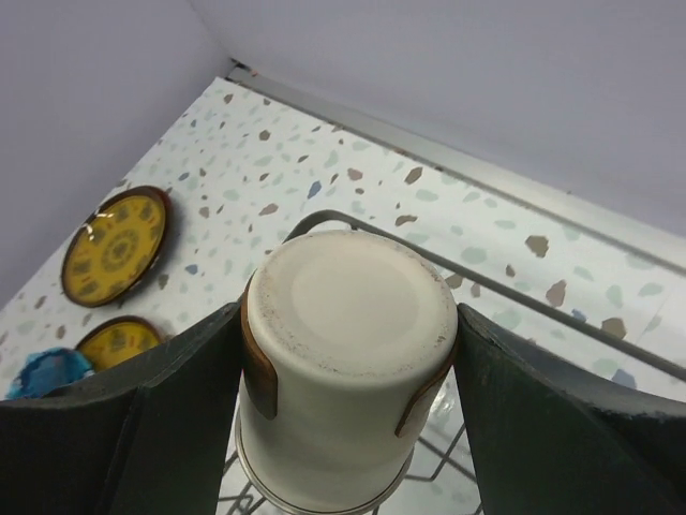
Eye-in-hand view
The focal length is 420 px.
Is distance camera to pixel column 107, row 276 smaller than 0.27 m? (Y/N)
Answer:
N.
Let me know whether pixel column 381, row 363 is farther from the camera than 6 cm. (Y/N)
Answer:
Y.
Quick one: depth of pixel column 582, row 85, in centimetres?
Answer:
Roughly 25.3 cm.
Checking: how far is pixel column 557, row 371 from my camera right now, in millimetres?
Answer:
Roughly 87 mm.
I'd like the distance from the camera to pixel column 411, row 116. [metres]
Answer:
Roughly 0.418 m.
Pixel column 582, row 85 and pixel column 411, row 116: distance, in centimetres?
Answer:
Roughly 18.8 cm.
